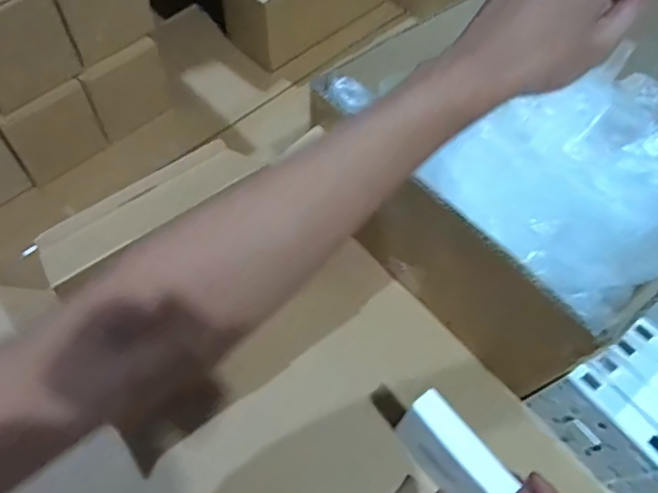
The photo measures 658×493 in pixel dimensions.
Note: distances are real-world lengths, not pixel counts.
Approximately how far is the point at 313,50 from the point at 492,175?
32.6 cm

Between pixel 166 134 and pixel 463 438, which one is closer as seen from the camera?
pixel 463 438

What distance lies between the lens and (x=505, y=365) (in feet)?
1.532

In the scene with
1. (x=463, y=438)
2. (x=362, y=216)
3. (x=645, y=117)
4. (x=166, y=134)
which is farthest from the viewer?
(x=166, y=134)

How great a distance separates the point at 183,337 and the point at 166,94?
436mm

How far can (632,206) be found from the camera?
0.495 meters

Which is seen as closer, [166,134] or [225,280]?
[225,280]

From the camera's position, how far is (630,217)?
48.7 centimetres

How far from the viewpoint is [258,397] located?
17.82 inches

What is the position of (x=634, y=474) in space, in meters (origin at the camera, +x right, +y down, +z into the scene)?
(0.227, 0.171, 0.390)

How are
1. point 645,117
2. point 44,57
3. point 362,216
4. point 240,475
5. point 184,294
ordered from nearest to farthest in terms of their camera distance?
point 184,294 < point 362,216 < point 240,475 < point 44,57 < point 645,117

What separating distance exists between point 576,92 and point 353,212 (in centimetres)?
39.0

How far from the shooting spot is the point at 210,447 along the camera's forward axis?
427 mm

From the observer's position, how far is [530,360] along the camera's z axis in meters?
0.446

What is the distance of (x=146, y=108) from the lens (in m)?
0.598

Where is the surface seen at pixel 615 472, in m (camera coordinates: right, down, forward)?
(0.228, 0.182, 0.417)

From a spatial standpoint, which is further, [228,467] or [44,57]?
[44,57]

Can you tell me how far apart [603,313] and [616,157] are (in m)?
0.217

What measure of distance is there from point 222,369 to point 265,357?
1.61 inches

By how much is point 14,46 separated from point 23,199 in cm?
17.0

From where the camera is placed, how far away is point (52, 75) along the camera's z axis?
485mm

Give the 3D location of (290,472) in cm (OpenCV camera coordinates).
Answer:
(-3.4, 19.4, 42.6)

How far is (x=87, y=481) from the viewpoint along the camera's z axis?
0.395 metres
